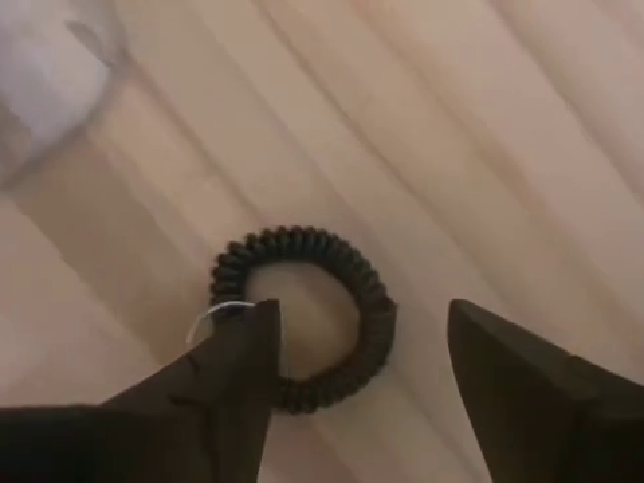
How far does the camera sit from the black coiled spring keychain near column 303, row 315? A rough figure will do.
134mm.
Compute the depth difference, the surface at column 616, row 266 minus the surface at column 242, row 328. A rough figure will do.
52mm.
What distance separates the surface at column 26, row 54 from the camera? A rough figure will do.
132mm.
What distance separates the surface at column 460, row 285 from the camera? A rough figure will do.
136mm.
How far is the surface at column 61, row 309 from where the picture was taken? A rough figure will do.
131mm.
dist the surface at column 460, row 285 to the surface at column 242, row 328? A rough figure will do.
77mm.
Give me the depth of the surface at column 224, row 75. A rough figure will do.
135mm.
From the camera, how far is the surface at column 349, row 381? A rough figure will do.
127mm.
